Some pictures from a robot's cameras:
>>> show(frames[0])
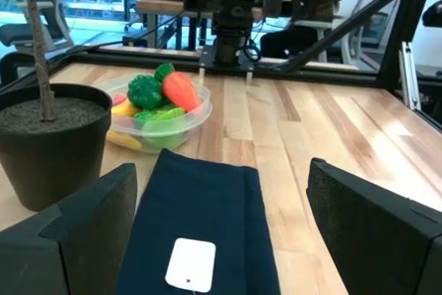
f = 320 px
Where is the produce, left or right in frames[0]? left
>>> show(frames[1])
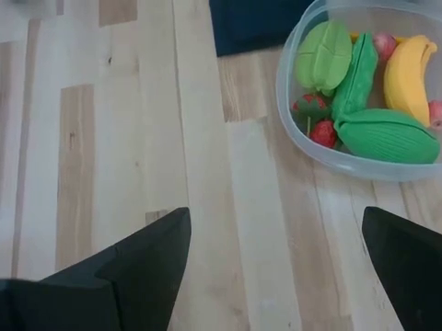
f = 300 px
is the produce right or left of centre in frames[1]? right
